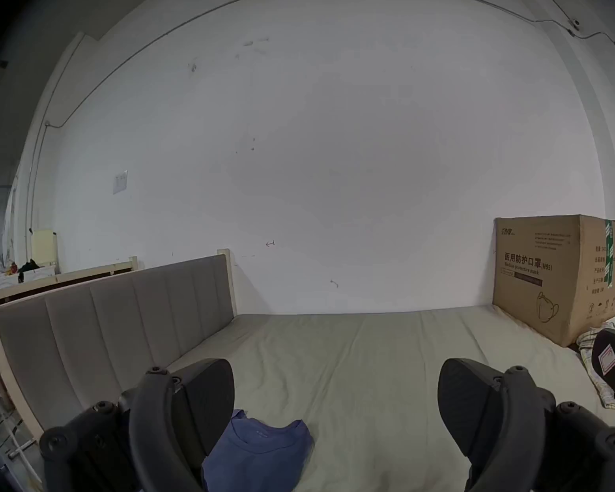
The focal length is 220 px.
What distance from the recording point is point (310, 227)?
45.25 inches

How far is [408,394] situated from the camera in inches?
17.59

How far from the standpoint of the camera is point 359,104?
1.053 meters

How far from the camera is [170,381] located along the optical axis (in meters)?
0.056

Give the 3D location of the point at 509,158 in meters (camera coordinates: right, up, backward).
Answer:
(1.150, 0.553, -0.881)

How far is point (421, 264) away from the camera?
1.046 m

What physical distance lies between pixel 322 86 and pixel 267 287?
1.177m

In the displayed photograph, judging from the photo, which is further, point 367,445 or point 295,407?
point 295,407

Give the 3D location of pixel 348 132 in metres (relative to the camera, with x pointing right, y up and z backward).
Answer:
(0.201, 0.603, -1.079)

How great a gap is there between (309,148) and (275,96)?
0.422 m

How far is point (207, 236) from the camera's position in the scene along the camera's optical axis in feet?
4.173

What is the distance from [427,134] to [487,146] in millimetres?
380

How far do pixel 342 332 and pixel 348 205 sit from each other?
2.008 ft

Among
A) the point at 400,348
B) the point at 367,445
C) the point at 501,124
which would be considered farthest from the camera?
the point at 501,124

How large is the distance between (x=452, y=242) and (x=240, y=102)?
1471 millimetres

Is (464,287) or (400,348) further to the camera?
(464,287)

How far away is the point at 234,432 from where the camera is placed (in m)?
0.371

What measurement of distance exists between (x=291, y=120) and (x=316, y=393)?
1.256m

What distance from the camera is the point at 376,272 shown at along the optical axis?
1.094 m

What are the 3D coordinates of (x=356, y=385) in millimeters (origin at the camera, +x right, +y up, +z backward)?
(127, -383, -526)

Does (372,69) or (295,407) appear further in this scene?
(372,69)

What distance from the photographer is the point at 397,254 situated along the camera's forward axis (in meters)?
1.069

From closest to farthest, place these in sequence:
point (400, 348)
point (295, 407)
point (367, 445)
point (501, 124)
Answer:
point (367, 445) → point (295, 407) → point (400, 348) → point (501, 124)
